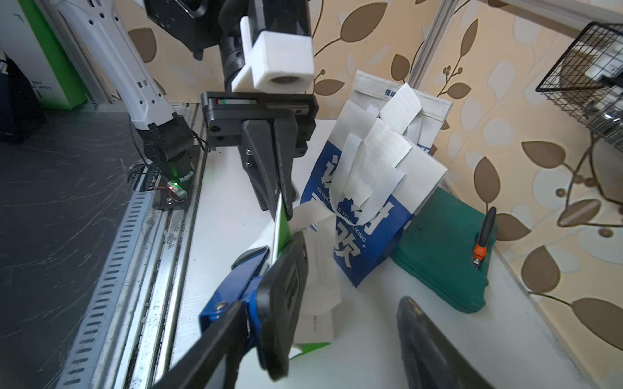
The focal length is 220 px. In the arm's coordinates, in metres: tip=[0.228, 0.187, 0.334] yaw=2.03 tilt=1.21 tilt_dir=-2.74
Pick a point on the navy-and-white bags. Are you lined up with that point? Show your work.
Navy-and-white bags: at (353, 219)
Spot straight below the gripper: (283, 377)
Offset right in the image ~ 0.100 m
Offset up in the image ~ 0.205 m
Image right, in the arm's axes = (cos(yaw), sin(yaw)) = (cos(2.03), sin(2.03)) = (-0.443, 0.896)
Image up, in the arm's axes = (-sin(yaw), cos(yaw)) = (-0.896, -0.443)
Move = offset right * image right + offset up * image up = 0.100 * (-0.443, 0.896) + 0.205 * (-0.896, -0.443) = (-0.228, -0.001) m
Target = tip + move = (0.228, 0.187) + (-0.228, -0.001) = (0.000, 0.186) m
Distance to move = sqrt((-0.228)**2 + (-0.001)**2) = 0.228 m
Lined up (within 0.02 m)? 0.228 >= 0.02, so no
